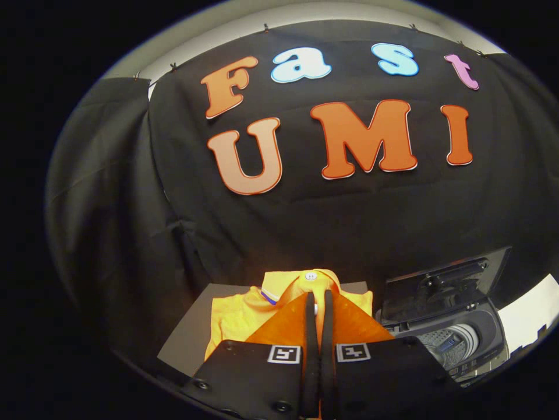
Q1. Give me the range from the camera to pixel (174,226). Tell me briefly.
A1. The estimated depth of pixel (174,226) from the camera is 30.8 inches.

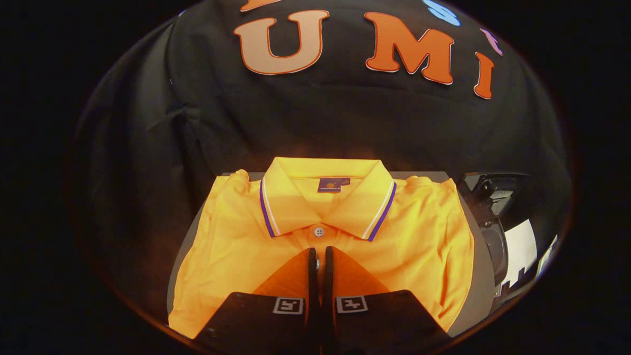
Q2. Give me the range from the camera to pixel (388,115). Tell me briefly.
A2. The estimated depth of pixel (388,115) from the camera is 22.4 inches.

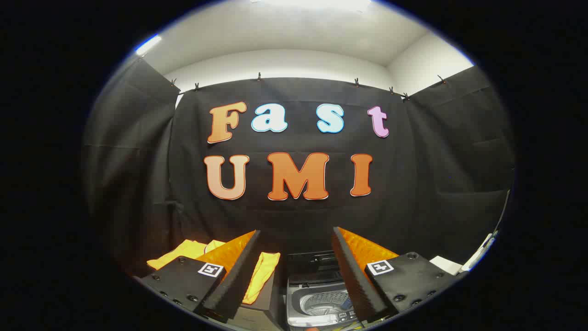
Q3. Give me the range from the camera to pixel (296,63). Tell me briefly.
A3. The estimated depth of pixel (296,63) from the camera is 43.0 inches.

